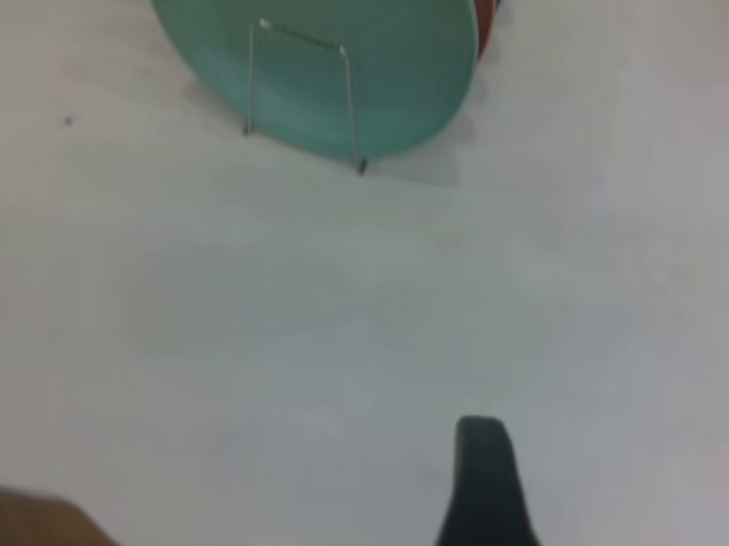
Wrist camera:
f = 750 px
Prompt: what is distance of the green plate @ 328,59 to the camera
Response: The camera is 0.488 m from the green plate @ 328,59.

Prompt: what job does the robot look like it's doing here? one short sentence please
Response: it looks like it's putting plates in a rack or taking them out, though the photo alone doesn't show which.

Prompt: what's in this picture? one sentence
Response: a green plate stands in a thin wire rack on a pale surface, with a reddish-brown edge just behind it, a dark gripper finger at the bottom and something brown in the lower left corner.

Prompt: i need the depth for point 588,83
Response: 0.558 m or so.

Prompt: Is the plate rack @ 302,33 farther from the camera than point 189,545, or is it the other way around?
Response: Looks like the plate rack @ 302,33.

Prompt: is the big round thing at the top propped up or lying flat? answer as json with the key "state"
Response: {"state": "propped up"}

